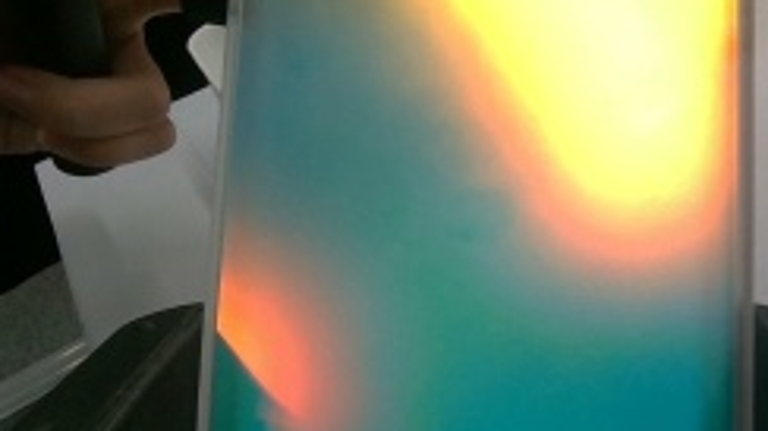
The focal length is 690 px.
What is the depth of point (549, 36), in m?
0.084
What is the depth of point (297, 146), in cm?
8.3
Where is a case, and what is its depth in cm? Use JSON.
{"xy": [480, 375], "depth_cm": 8.0}
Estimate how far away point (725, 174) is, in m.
0.084
